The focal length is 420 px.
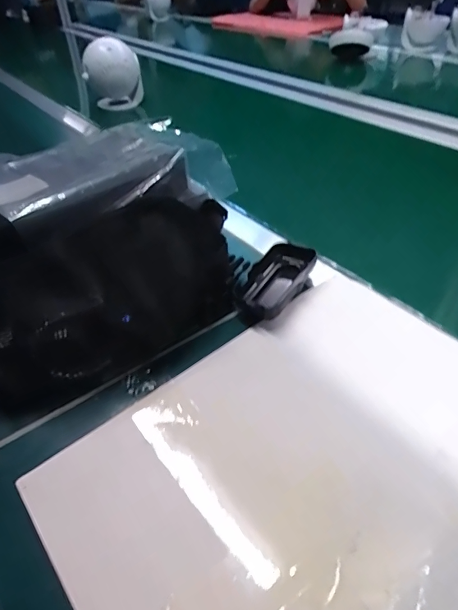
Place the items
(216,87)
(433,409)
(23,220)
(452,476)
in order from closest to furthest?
(452,476) → (433,409) → (23,220) → (216,87)

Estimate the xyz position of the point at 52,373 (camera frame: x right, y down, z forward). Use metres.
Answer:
(-0.147, 0.057, 0.350)

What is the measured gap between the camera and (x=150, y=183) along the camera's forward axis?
1.431 feet

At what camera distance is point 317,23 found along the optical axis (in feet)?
4.93

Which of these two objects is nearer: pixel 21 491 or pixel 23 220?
pixel 21 491

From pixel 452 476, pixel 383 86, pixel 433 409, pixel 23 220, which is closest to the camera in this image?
pixel 452 476

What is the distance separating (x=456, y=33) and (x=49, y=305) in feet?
4.20

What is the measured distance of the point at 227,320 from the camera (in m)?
0.41

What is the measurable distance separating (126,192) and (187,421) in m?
0.25

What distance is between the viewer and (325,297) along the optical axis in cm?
42.2

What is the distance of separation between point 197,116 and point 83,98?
0.61 m

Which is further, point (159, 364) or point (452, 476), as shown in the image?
point (159, 364)

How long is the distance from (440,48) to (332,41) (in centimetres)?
31.8

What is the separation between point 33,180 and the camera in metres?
0.45

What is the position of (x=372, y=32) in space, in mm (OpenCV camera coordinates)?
(367, -698, 1073)

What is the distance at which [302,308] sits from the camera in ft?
1.36

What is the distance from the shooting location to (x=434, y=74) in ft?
3.89

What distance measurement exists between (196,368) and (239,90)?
939 mm

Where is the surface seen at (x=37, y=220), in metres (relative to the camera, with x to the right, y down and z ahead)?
(-0.177, -0.078, 0.387)

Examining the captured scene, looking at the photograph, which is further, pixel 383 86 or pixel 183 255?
pixel 383 86

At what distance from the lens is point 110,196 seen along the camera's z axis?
1.395 feet

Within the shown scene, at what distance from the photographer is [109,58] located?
867 mm

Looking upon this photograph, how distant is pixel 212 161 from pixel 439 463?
1.256 ft
